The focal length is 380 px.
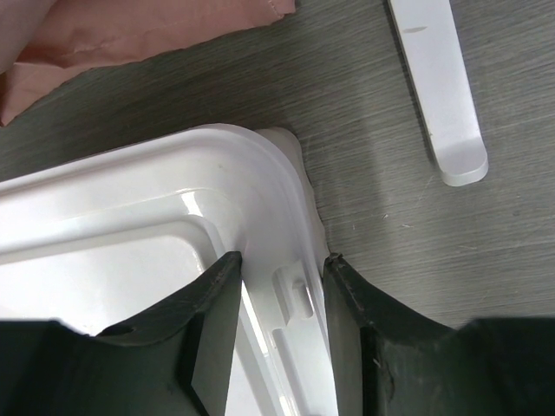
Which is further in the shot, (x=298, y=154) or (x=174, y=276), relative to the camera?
(x=298, y=154)

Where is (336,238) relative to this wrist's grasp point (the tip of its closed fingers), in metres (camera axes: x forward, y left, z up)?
(0.153, -0.046, -0.005)

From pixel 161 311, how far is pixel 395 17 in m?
0.205

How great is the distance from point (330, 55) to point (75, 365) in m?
0.244

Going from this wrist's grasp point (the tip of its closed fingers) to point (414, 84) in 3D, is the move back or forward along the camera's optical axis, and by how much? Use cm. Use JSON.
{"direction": "forward", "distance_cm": 7.6}

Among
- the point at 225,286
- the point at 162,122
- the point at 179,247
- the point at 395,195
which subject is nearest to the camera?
the point at 225,286

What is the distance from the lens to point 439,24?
0.679ft

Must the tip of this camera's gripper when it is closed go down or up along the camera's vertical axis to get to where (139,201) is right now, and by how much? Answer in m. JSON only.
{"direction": "up", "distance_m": 0.022}

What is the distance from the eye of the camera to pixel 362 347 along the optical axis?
0.068 m

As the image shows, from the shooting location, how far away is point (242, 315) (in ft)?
0.491

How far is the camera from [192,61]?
0.884 feet

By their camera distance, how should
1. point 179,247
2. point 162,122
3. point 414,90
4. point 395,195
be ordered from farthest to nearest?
point 162,122 > point 395,195 > point 414,90 > point 179,247

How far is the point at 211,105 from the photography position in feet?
0.920

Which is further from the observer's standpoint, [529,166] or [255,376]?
[529,166]

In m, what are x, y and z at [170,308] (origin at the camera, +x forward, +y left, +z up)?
(0.087, 0.025, -0.023)

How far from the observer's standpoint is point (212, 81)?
272 millimetres

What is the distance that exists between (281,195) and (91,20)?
219 millimetres

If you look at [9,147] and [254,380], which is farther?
[9,147]

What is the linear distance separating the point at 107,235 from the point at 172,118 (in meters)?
0.158

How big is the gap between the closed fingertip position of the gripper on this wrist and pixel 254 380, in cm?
5.7

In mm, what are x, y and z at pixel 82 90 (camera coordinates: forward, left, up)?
(301, 154, 93)

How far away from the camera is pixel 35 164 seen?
13.57 inches

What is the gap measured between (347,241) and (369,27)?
155 mm

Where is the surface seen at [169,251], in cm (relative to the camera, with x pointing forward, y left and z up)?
(14.8, 4.2, -1.7)

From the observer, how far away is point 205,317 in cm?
8.2

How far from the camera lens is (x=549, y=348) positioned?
0.031 m

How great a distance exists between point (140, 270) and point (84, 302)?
4.1 centimetres
